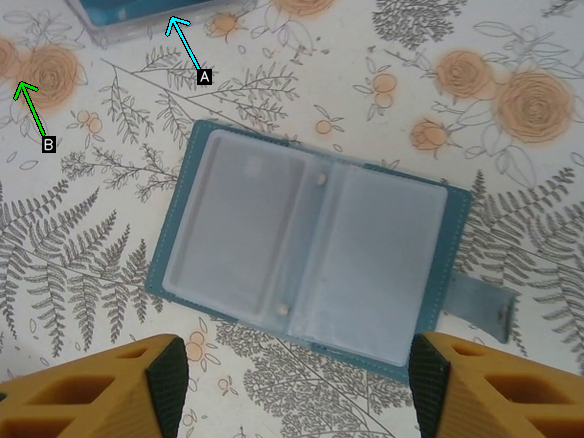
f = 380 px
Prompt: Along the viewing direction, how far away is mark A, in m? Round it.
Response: Roughly 0.23 meters

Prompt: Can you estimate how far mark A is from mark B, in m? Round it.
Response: Roughly 0.11 meters

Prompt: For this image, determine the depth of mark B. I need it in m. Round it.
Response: Roughly 0.24 meters

